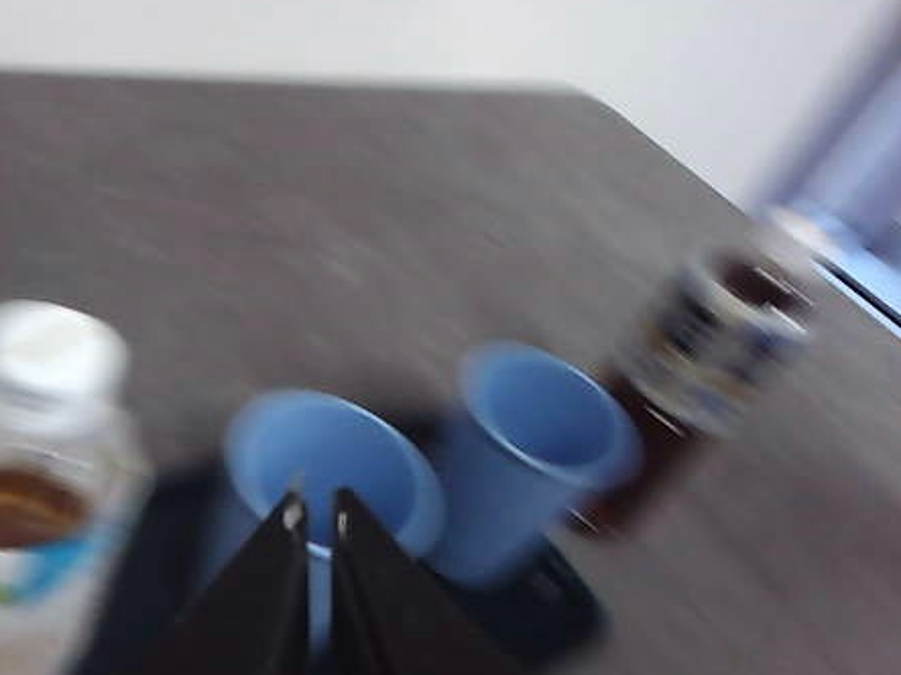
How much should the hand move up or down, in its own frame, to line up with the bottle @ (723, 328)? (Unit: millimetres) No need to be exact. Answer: Shift 100 mm down.
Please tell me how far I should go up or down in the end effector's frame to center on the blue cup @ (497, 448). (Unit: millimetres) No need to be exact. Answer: It's 138 mm down in the gripper's frame.
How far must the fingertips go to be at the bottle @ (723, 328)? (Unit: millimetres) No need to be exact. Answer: It measures 378 mm.
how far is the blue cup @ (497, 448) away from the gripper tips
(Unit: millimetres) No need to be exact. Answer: 306 mm in a straight line.
